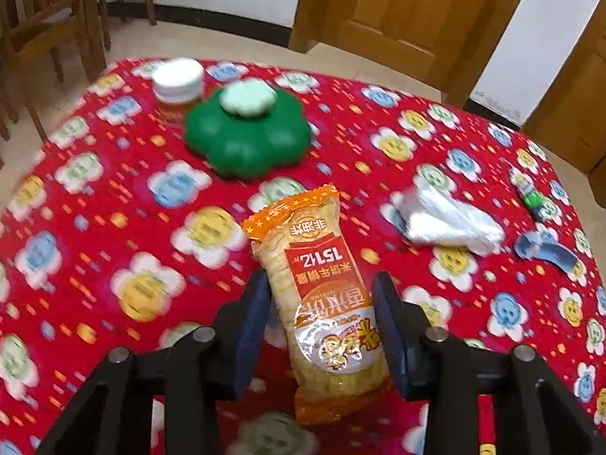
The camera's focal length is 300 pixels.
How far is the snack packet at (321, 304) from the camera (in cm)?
11.5
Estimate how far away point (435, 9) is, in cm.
123.8
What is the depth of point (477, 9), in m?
1.146
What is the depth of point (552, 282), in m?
0.198
